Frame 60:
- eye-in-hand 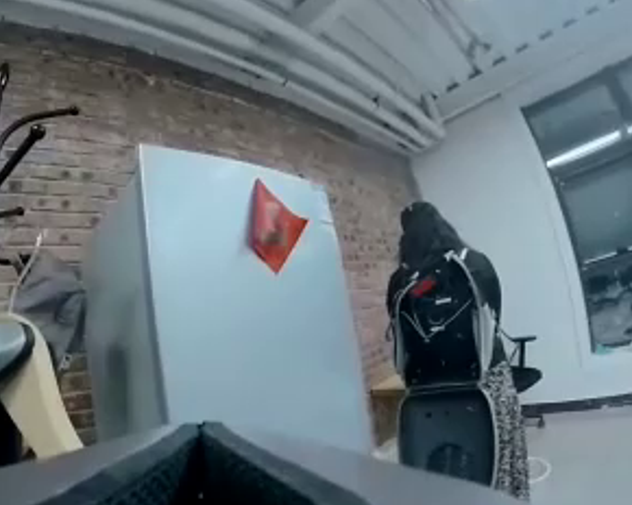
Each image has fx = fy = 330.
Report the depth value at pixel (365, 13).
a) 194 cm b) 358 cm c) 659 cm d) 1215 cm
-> a
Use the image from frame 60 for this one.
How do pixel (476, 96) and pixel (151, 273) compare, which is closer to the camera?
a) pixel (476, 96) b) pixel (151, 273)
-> b
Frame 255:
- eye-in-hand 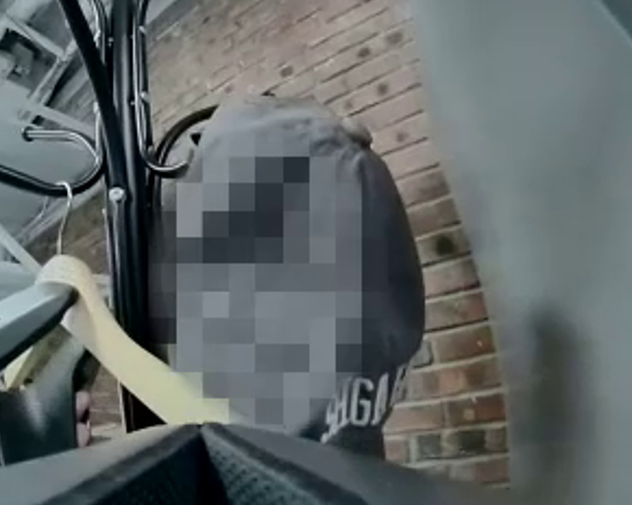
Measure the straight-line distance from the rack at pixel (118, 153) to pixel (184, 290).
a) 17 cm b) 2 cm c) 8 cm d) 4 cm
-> a
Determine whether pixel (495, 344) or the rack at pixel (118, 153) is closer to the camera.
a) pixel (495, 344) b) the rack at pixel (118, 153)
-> b
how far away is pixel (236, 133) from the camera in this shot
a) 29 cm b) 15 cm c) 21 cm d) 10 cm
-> b
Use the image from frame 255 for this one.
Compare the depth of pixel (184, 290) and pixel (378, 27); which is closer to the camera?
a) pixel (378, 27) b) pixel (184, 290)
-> b
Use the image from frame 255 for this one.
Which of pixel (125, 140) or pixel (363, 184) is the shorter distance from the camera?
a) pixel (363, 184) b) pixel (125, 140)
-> a
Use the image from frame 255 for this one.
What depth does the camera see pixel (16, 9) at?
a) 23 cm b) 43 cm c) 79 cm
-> c
